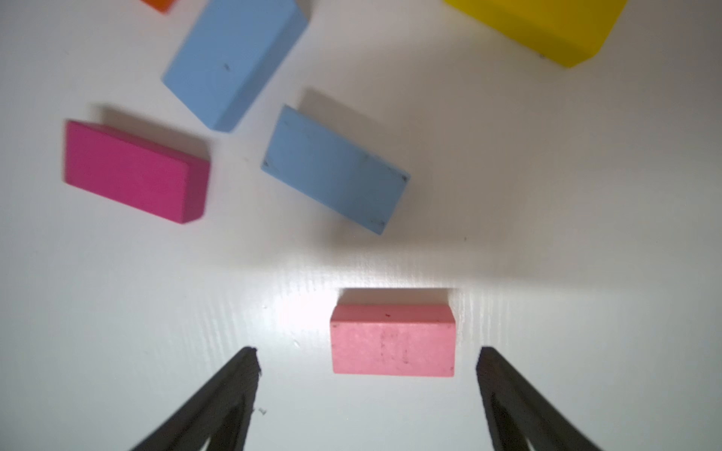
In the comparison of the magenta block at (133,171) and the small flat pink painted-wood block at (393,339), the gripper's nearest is the small flat pink painted-wood block.
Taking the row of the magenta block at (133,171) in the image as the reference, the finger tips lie below it.
